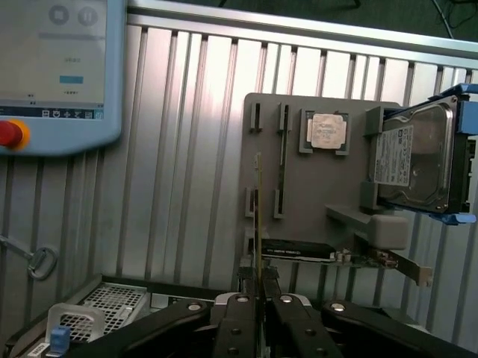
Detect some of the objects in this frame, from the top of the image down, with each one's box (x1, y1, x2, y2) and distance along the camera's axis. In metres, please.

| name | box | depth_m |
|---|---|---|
| tablet control panel | [0, 0, 126, 156] | 0.355 |
| hard disk drive | [370, 96, 475, 213] | 0.272 |
| silver metal key | [0, 236, 58, 280] | 0.394 |

